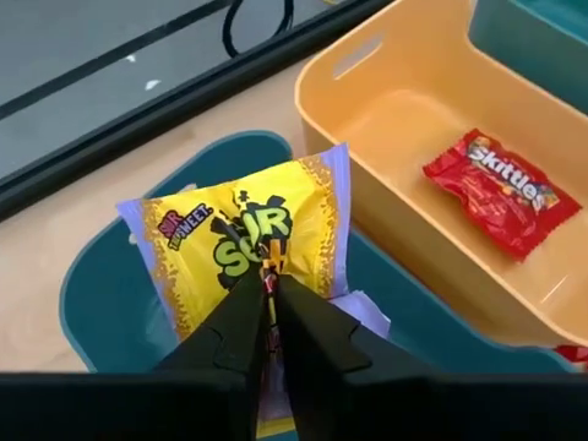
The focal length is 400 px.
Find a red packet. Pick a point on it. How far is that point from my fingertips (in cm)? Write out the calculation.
Where the fingertips would meet: pixel (275, 294), depth ~ 11.0 cm
Red packet: pixel (517, 206), depth ~ 24.8 cm
Ahead = object depth - fingertip depth = 24.8 - 11.0 = 13.8 cm
Right of the fingertips ~ 16.6 cm
Down from the fingertips ~ -3.1 cm
Straight-line distance = sqrt(ahead**2 + right**2 + down**2) = sqrt(13.8**2 + 16.6**2 + (-3.1)**2) = 21.8 cm
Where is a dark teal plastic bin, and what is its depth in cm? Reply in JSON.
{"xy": [114, 320], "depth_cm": 20.5}
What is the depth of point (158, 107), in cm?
30.6
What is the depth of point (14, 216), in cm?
29.4
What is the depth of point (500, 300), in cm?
17.4
